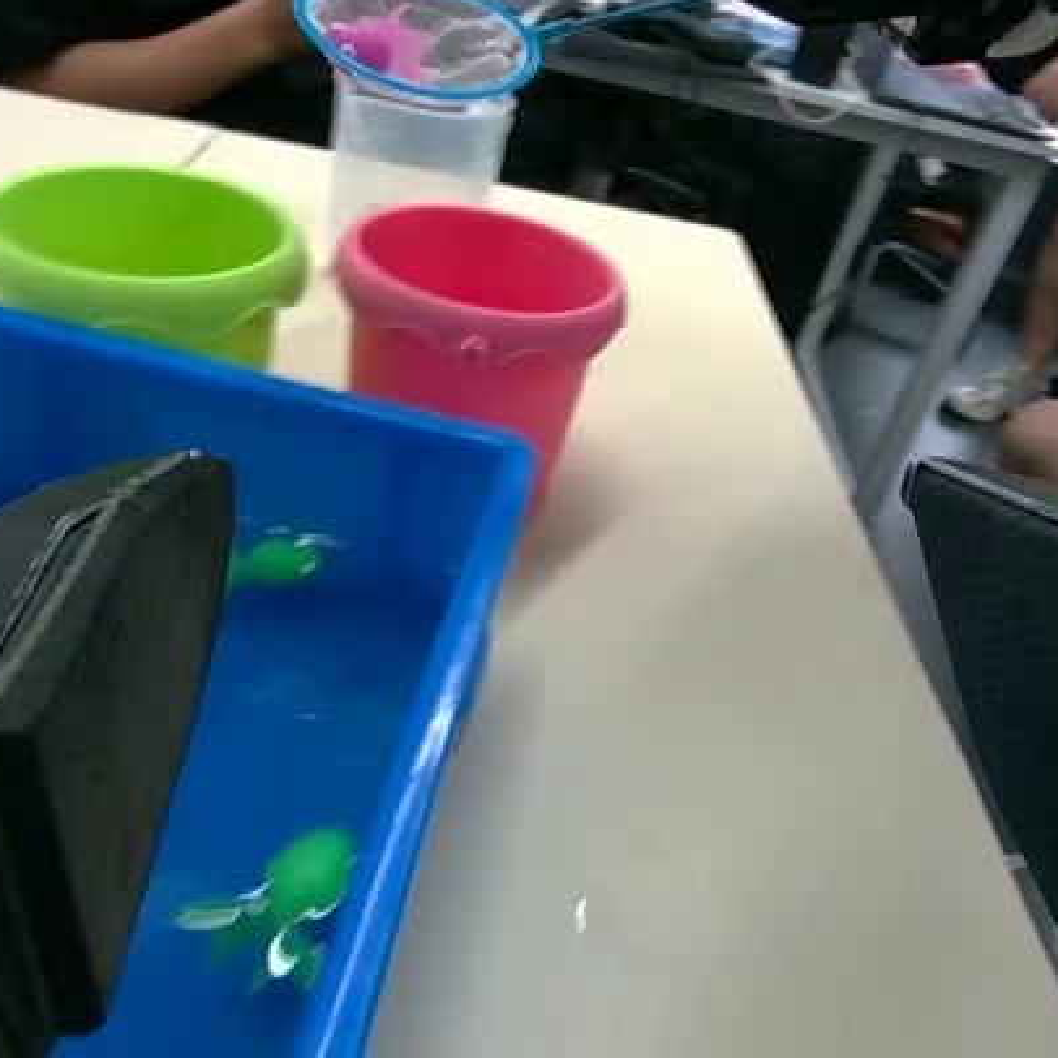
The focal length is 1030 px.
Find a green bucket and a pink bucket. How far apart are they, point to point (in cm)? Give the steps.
Green bucket: pixel (222, 277), depth: about 34.3 cm
Pink bucket: pixel (472, 340), depth: about 35.3 cm
Difference in the image plane: about 8.6 cm
Depth difference = 35.3 - 34.3 = 1.0 cm
Straight-line distance = sqrt(difference in the image plane^2 + depth difference^2) = sqrt(8.6^2 + 1.0^2) = 8.7 cm
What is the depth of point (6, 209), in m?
0.368
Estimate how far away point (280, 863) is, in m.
0.232
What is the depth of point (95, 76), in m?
0.948
